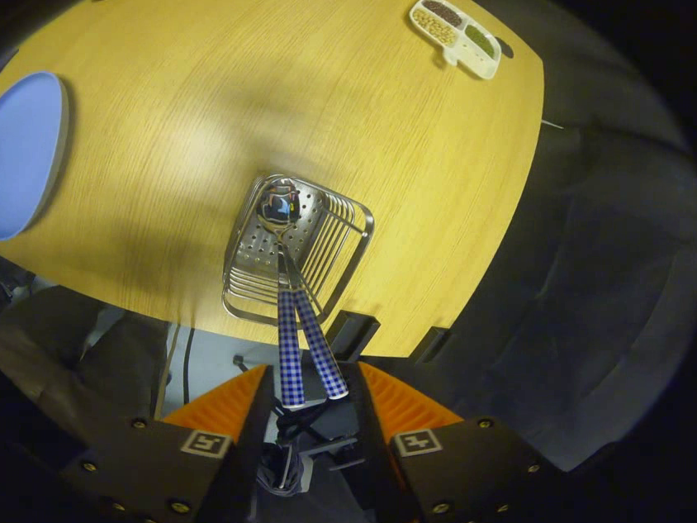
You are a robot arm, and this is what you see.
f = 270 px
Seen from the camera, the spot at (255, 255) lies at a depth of 25.0 cm.
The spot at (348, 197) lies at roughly 25.8 cm from the camera.
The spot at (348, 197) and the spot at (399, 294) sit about 16.0 cm from each other.
